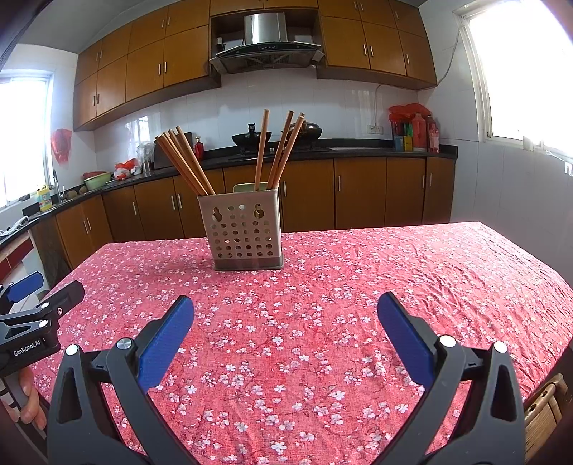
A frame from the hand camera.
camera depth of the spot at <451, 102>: 129 cm
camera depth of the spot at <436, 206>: 160 cm
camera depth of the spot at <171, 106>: 169 cm
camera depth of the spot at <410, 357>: 7 cm
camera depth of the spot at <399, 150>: 157 cm
